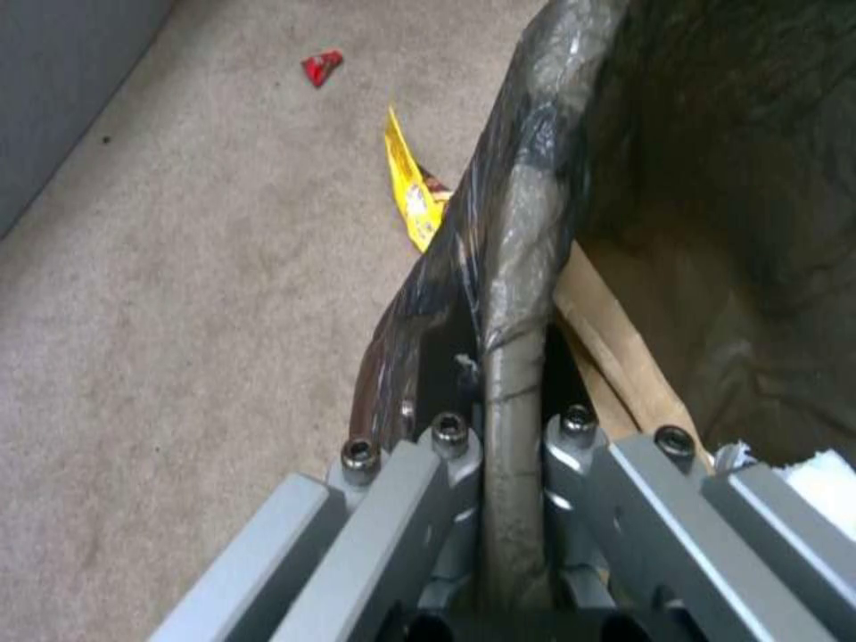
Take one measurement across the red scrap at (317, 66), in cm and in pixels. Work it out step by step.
True size ~ 6.2 cm
Edge pixels: (307, 77), (334, 50)
Size in the image = sqrt((334 - 307)**2 + (77 - 50)**2) = 38 px
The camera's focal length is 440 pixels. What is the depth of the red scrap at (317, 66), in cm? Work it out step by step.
Depth = focal length * true size / size in the image = 440 * 6.2 / 38 = 71.8 cm
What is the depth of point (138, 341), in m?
0.451
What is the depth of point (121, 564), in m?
0.351
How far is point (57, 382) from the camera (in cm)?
42.7
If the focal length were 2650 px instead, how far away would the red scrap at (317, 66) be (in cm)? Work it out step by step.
Depth = focal length * true size / size in the image = 2650 * 6.2 / 38 = 432.4 cm
